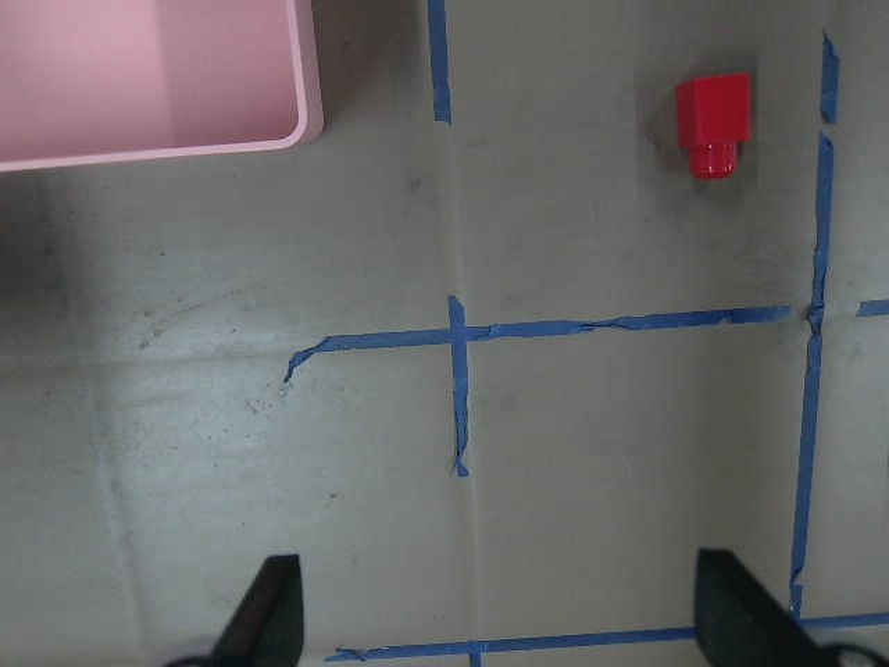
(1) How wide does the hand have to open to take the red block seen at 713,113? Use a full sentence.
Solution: A gripper closing on the red block seen at 713,113 needs an opening of about 4 cm.
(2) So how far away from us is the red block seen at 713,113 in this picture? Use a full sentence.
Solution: Relative to the camera, the red block seen at 713,113 sits at a depth of 37 cm.
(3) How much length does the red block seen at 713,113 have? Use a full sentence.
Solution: Based on the photo, the length of the red block seen at 713,113 is estimated at 6 cm.
